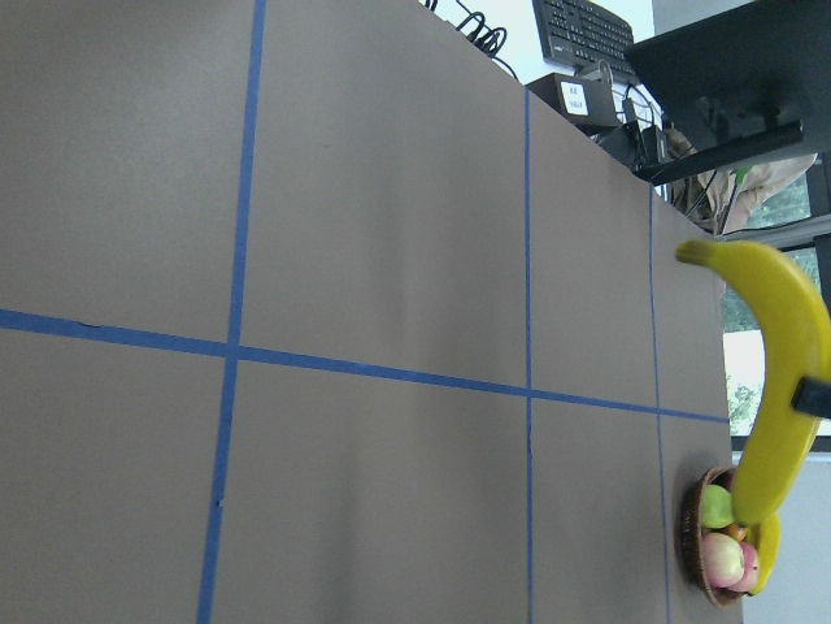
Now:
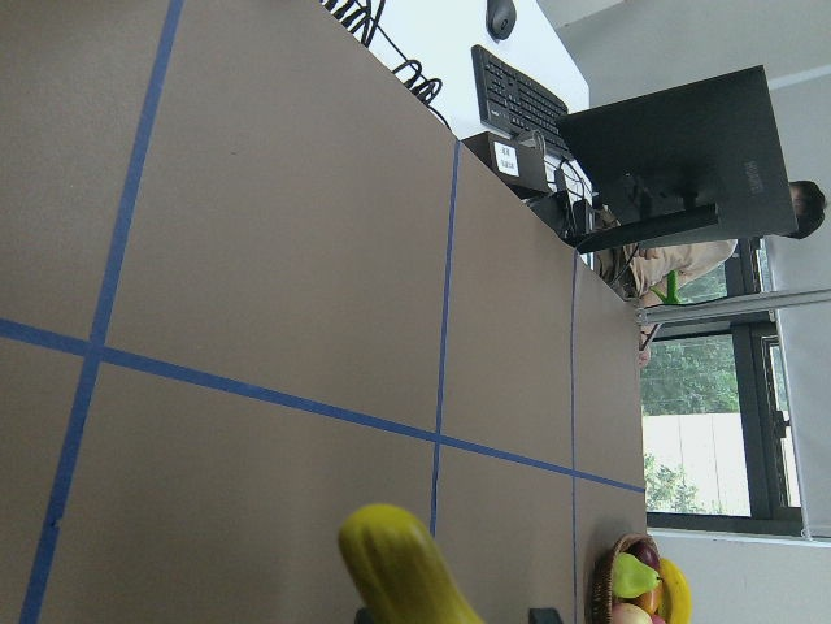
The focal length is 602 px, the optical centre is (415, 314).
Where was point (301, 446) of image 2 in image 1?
[410, 414]
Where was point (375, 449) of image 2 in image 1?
[474, 409]
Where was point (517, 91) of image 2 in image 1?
[579, 20]
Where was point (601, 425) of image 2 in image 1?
[683, 360]
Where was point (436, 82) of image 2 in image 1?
[501, 31]
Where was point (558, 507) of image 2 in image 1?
[645, 444]
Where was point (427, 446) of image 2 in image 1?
[520, 401]
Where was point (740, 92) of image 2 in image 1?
[828, 4]
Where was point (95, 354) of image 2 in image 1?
[233, 354]
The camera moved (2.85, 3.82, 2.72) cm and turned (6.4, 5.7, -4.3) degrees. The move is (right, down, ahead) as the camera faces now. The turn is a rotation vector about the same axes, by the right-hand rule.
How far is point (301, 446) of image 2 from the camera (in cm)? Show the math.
In image 1: (410, 414)
Lens distortion: small
With the camera's turn undone = (410, 414) rotated by (-6.4, -5.7, 4.3) degrees = (339, 483)
Disparity in x = 339 - 301 = 38 px
Pixels from centre = 339 - 415 = -76 px
Depth = (focal length * move right - pixels from centre * move ahead) / disparity = (602 * 2.85 - (-76) * 2.72) / 38 = (1715.7 - (-206.72)) / 38 = 1922.42 / 38 = 50.6 cm
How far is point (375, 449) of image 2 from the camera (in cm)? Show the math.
In image 1: (474, 409)
Lens distortion: small
With the camera's turn undone = (474, 409) rotated by (-6.4, -5.7, 4.3) degrees = (405, 481)
Disparity in y = 481 - 449 = 32 px
Pixels from centre = 481 - 314 = 167 px
Depth = (focal length * move down - pixels from centre * move ahead) / disparity = (602 * 3.82 - 167 * 2.72) / 32 = (2299.64 - 454.24) / 32 = 1845.4 / 32 = 57.7 cm
